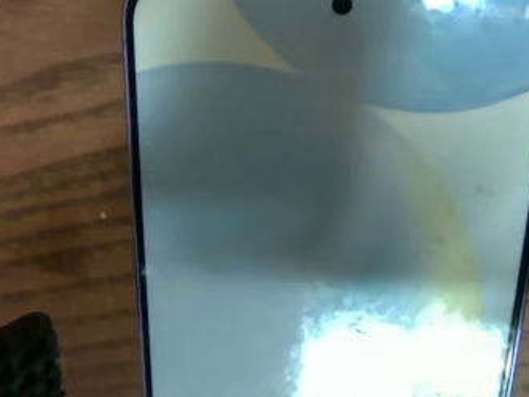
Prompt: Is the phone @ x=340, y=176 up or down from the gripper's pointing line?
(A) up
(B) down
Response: (A) up

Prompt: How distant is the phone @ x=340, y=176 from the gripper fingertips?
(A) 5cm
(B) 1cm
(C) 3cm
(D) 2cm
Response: (C) 3cm

